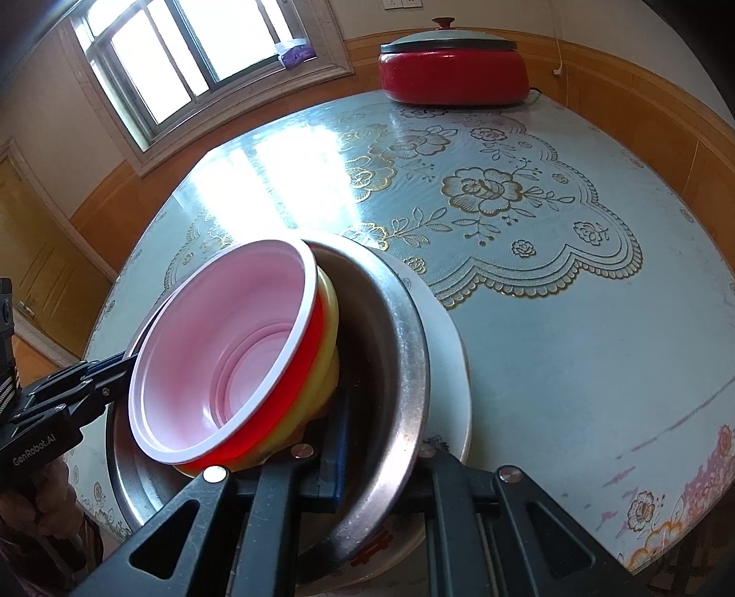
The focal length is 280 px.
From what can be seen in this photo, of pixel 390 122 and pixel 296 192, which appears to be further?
pixel 390 122

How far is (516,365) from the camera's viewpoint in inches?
5.99

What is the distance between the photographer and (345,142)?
1.295 feet

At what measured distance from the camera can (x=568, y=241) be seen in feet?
0.613

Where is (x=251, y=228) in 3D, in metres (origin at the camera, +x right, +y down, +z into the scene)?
(-0.133, -0.111, 0.313)

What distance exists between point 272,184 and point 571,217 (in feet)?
1.266

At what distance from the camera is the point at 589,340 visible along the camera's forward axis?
143 millimetres

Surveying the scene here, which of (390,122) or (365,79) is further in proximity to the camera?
(365,79)

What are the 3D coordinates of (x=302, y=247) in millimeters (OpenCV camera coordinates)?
(-25, -30, 115)

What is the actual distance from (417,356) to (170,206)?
0.674 metres

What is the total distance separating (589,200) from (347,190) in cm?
27.4

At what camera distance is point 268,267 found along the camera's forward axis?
0.139 metres

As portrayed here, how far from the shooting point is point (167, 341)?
137 mm

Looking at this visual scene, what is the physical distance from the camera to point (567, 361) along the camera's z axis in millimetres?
142

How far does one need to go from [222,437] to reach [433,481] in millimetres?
64

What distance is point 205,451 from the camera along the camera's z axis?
0.073 metres

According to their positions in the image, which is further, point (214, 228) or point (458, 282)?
point (214, 228)

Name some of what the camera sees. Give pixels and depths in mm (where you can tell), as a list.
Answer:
- yellow bowl (329, 340): 99 mm
- window (193, 60)
